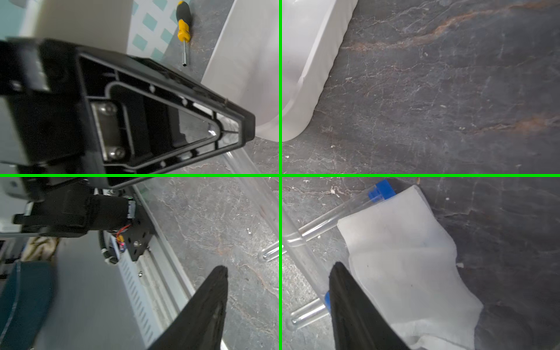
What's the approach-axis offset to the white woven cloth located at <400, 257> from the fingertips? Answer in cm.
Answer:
5.8cm.
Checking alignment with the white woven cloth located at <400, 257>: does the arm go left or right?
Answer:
Right.
